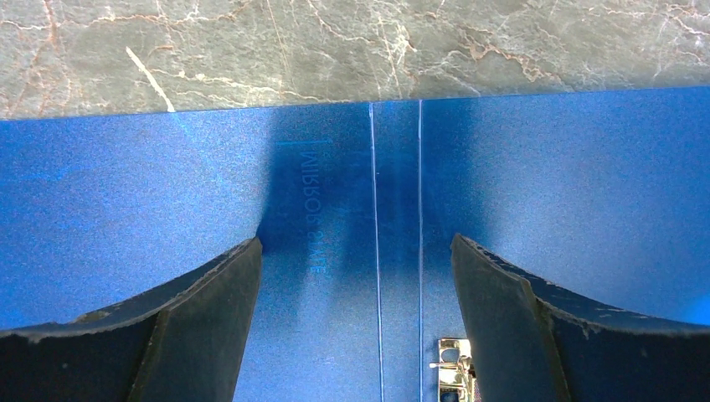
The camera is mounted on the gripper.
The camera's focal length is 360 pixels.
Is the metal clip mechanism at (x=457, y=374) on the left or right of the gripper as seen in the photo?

Right

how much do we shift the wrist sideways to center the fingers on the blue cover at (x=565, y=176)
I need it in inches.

3 inches right

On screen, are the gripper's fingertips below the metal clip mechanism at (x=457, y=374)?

No

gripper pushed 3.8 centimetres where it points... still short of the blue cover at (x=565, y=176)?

No

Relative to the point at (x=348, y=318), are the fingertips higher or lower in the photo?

Higher

